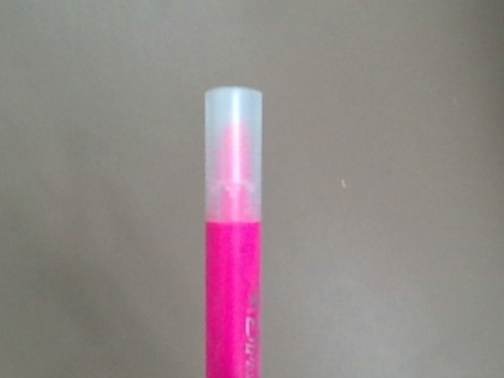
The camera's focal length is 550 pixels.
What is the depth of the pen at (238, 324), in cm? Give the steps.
Actual size ≈ 1.4 cm
Edges: (205, 324), (261, 324)
Size in the image = 261 − 205 = 56 px
Depth = focal length × actual size / size in the image = 550 × 1.4 / 56 = 13.8 cm
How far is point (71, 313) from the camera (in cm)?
46.3
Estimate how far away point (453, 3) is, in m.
0.481
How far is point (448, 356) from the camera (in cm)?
59.6
